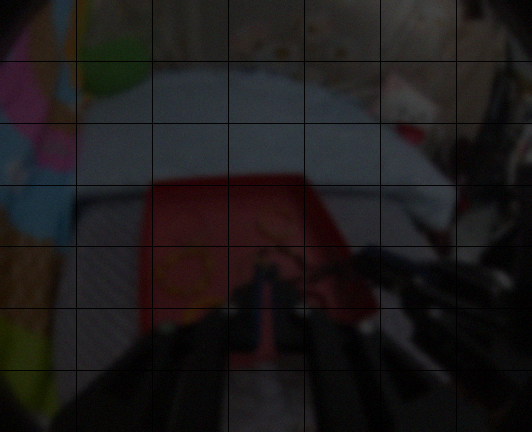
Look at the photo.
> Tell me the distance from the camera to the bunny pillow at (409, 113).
Approx. 29.5 inches.
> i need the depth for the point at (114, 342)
Approx. 5.7 inches.
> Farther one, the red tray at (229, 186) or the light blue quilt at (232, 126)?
The light blue quilt.
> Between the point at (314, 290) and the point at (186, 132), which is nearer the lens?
The point at (314, 290).
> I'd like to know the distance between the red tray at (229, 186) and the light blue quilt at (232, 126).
Approx. 7.7 inches.
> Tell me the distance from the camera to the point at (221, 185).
Approx. 11.6 inches.
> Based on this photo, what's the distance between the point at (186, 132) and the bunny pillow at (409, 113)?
Approx. 40.4 inches.
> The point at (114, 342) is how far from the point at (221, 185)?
Approx. 10.2 inches.
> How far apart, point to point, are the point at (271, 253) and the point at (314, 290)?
Approx. 3.0 inches.
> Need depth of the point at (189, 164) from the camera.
Approx. 12.1 inches.
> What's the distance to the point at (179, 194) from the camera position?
Approx. 11.1 inches.
